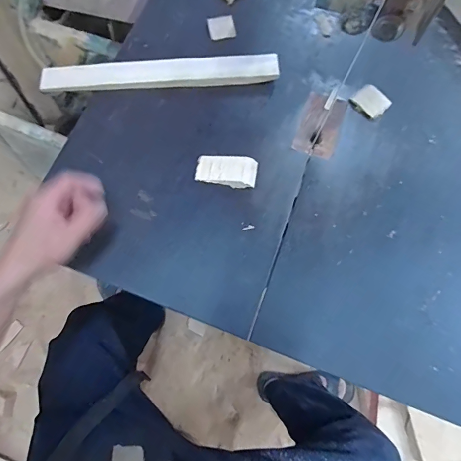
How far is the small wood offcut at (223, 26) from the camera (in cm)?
62.2
